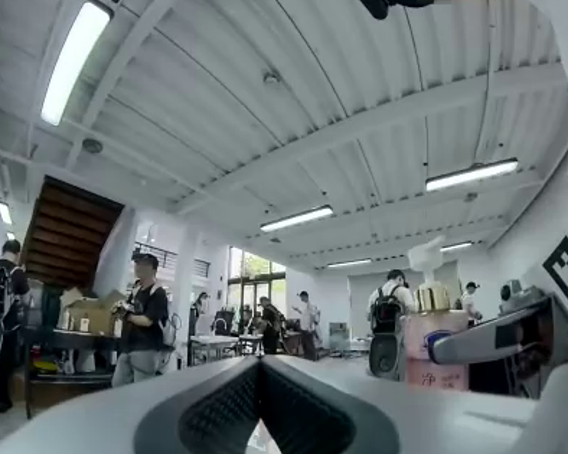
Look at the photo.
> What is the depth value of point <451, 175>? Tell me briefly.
The camera sees point <451, 175> at a depth of 2.26 m.
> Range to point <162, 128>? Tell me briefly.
In camera coordinates, point <162, 128> has a depth of 1.96 m.
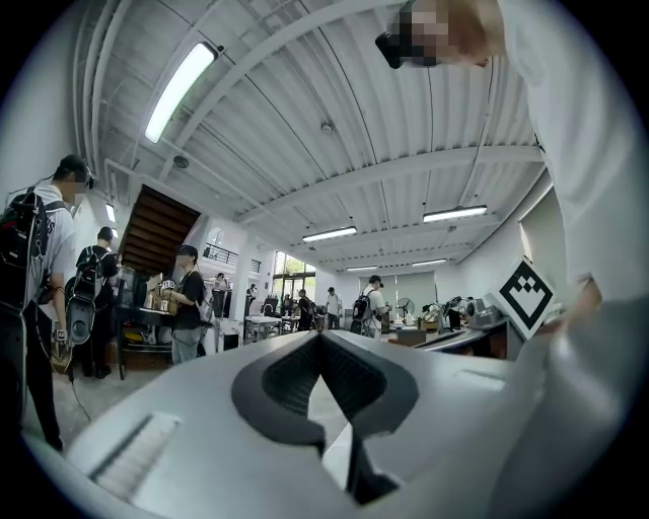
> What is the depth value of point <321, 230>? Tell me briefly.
The camera sees point <321, 230> at a depth of 3.68 m.
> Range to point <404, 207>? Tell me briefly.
In camera coordinates, point <404, 207> has a depth of 2.61 m.
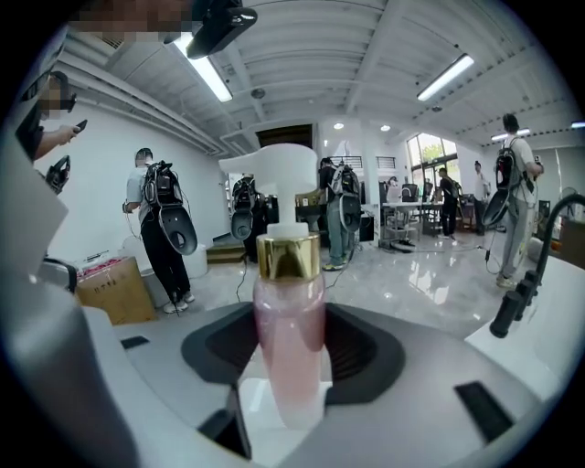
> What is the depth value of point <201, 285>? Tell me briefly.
The camera sees point <201, 285> at a depth of 1.61 m.
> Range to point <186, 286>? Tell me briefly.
In camera coordinates, point <186, 286> has a depth of 1.19 m.
